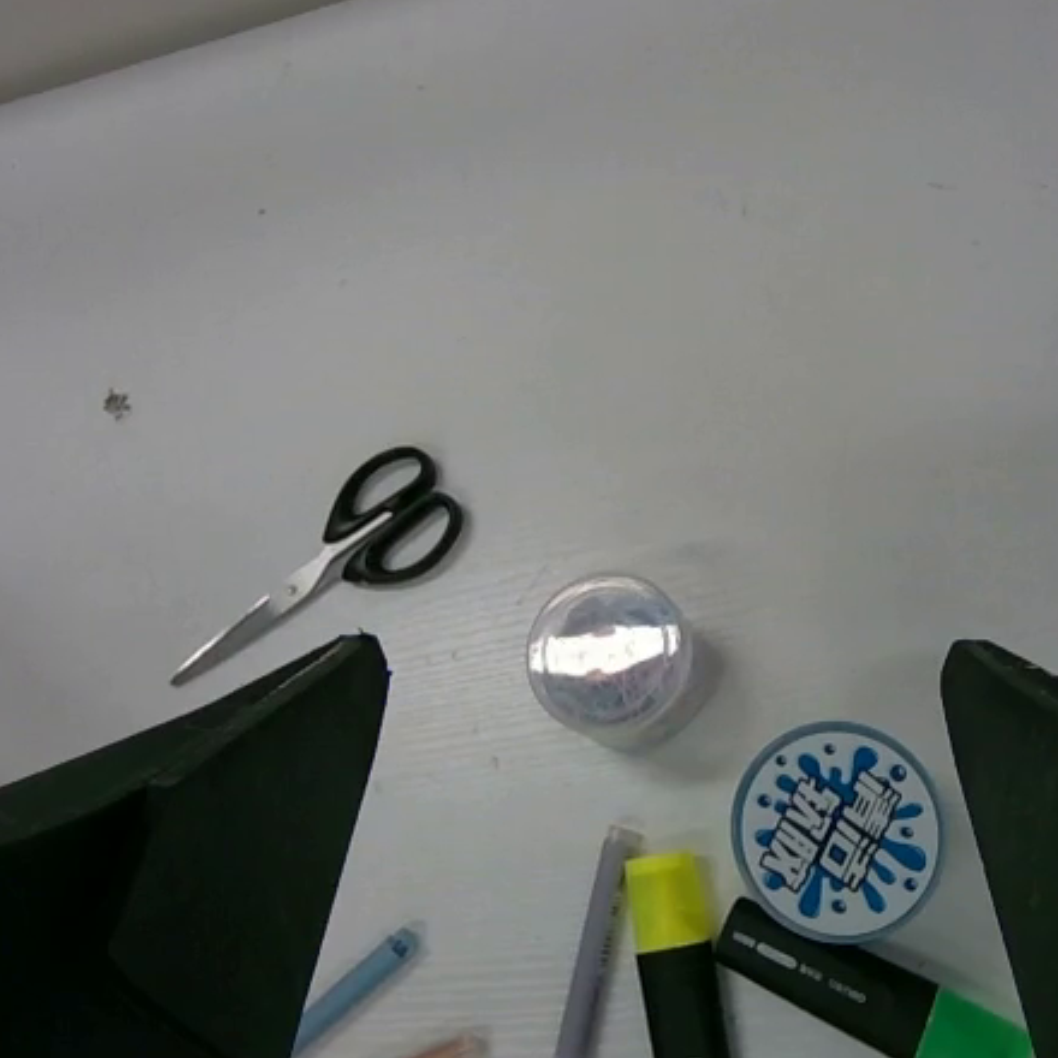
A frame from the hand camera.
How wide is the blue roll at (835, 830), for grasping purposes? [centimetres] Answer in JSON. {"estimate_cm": 6.0}
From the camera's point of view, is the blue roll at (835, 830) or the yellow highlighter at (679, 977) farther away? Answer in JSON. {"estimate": "yellow highlighter"}
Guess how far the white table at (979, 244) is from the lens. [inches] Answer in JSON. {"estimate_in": 16.3}
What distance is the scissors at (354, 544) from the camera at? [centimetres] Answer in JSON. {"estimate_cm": 43.2}
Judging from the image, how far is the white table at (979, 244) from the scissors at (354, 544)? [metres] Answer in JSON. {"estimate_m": 0.310}
